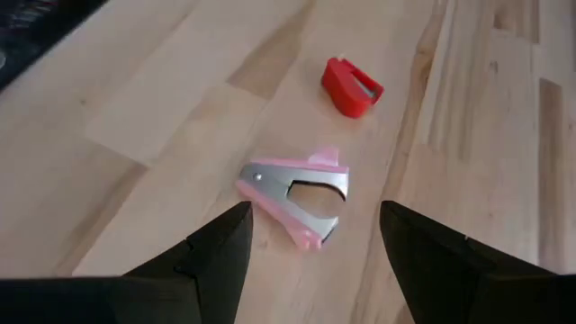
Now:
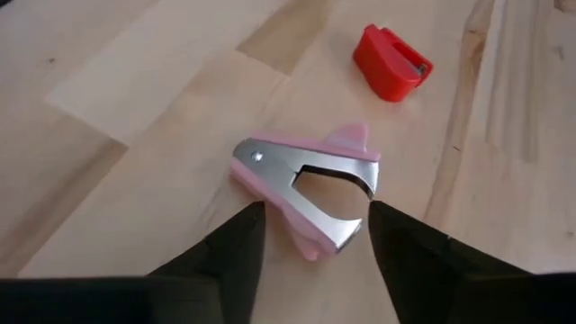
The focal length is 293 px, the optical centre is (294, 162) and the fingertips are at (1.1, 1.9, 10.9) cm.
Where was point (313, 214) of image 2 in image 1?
[303, 217]
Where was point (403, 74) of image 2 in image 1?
[359, 97]
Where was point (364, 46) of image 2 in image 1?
[328, 74]
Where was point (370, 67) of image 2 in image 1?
[333, 91]
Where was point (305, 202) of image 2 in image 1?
[297, 209]
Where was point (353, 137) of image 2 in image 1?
[328, 156]
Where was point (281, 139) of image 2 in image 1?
[274, 162]
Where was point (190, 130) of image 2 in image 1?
[194, 151]
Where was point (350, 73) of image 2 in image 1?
[319, 94]
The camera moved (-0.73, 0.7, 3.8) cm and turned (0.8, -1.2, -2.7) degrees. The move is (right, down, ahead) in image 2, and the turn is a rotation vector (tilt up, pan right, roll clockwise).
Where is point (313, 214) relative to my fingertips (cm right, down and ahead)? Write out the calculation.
In image 1: (303, 217)
Lens distortion: small
Corrected for the turn = (303, 217) rotated by (-0.8, 1.2, 2.7) degrees = (306, 222)
Parallax in y = 222 − 214 = 8 px, too small to triangulate
Depth ≈ 10.3 cm
Right of the camera = (x − centre x) × depth / focal length = (313 − 294) × 10.3 / 293 = 0.7 cm
Down from the camera = (y − centre y) × depth / focal length = (214 − 162) × 10.3 / 293 = 1.8 cm
From the fingertips = (right, down, depth) − fingertips = (0.7, 1.8, 10.3) − (1.1, 1.9, 10.9) = (-0.4, -0.1, -0.6) cm
Between the fingers? yes
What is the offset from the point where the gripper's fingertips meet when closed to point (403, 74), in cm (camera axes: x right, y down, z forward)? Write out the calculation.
In image 1: (359, 97)
Lens distortion: small
Corrected for the turn = (359, 97) rotated by (-0.8, 1.2, 2.7) degrees = (368, 104)
Parallax in x = 368 − 403 = -35 px
Pixels from centre = 368 − 294 = 74 px
Depth = (focal length × move right − pixels from centre × move ahead) / parallax = (293 × (-0.73) − 74 × 3.8) / (-35) = (-213.89 − 281.2) / (-35) = -495.09 / (-35) = 14.1 cm
Right of the camera = (x − centre x) × depth / focal length = (403 − 294) × 14.1 / 293 = 5.2 cm
Down from the camera = (y − centre y) × depth / focal length = (74 − 162) × 14.1 / 293 = -4.2 cm
From the fingertips = (right, down, depth) − fingertips = (5.2, -4.2, 14.1) − (1.1, 1.9, 10.9) = (4.1, -6.1, 3.2) cm
Between the fingers? no
